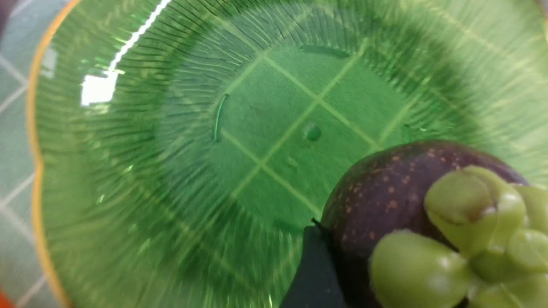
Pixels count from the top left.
- the spot at pixel column 337, row 235 depth value: 101 millimeters
- d(the spot at pixel column 312, row 236, the spot at pixel column 95, row 13): 164 millimeters
- far object the spot at pixel column 95, row 13 vs the spot at pixel column 409, row 238: the spot at pixel column 95, row 13
- point-to-point distance the spot at pixel column 420, row 274–the spot at pixel column 337, row 235: 27 millimeters
- lens-to-spot at pixel column 312, row 236 distance: 106 millimeters
